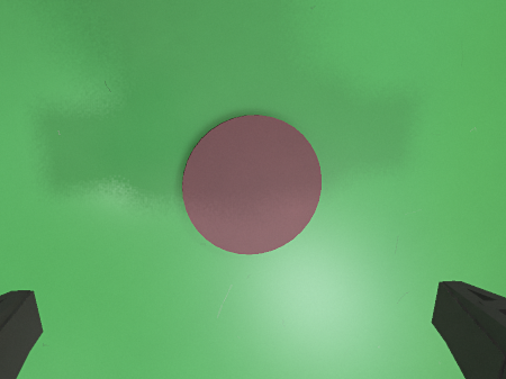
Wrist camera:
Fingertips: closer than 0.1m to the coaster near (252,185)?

no

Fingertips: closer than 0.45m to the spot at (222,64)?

yes

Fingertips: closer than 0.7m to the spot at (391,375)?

yes

